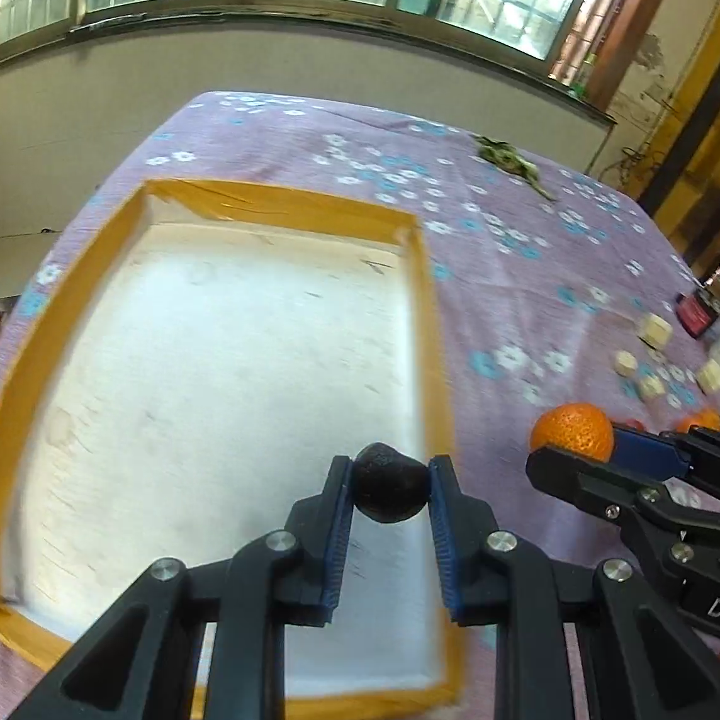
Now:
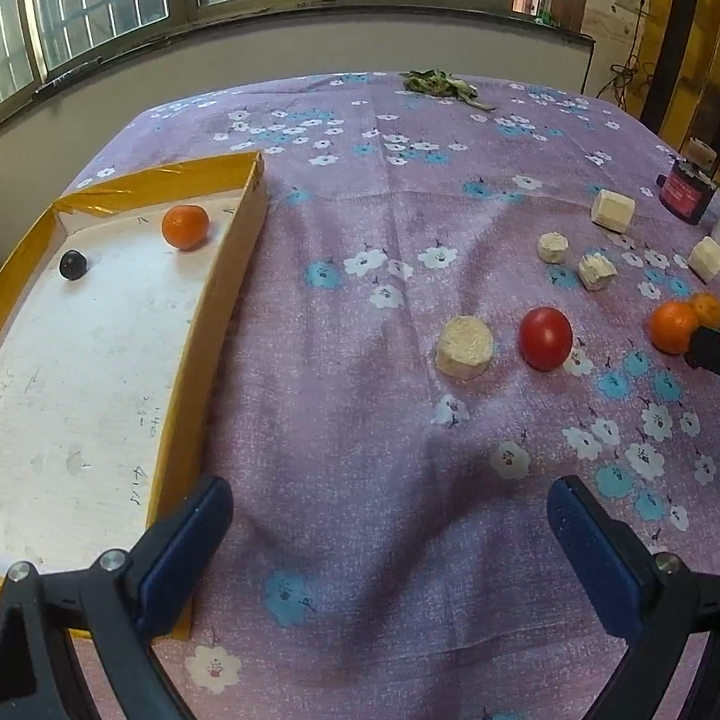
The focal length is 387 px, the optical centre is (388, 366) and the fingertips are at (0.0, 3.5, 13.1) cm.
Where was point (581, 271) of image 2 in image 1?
[643, 387]
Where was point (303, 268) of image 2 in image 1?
[467, 354]
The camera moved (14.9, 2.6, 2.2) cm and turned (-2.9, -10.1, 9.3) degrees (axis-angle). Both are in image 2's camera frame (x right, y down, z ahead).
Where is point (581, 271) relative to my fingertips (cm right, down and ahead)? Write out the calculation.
Match in image 1: (643, 387)
Lens distortion: too large to triangulate
Depth by eye ≈ 22.7 cm
Right of the camera ≈ 12.8 cm
Down from the camera ≈ -6.3 cm
Offset = (right, down, depth) − fingertips = (12.8, -6.3, 22.7) − (0.0, 3.5, 13.1) = (12.8, -9.8, 9.6) cm
Would the fingertips close on that exact spot? no
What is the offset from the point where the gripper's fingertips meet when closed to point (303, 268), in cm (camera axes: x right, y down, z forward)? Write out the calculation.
Match in image 1: (467, 354)
Lens distortion: small
With the camera's turn undone = (467, 354) rotated by (2.9, 10.1, -9.3) degrees = (537, 314)
Parallax in x = 537 − 303 = 234 px
Pixels from centre = 537 − 388 = 149 px
Depth = (focal length × move right − pixels from centre × move ahead) ÷ parallax = (387 × 14.9 − 149 × 2.2) ÷ 234 = (5766.3 − 327.8) ÷ 234 = 5438.5 ÷ 234 = 23.2 cm
Right of the camera ≈ -5.3 cm
Down from the camera ≈ -6.1 cm
Offset = (right, down, depth) − fingertips = (-5.3, -6.1, 23.2) − (0.0, 3.5, 13.1) = (-5.3, -9.6, 10.1) cm
Would the fingertips close on that exact spot? no
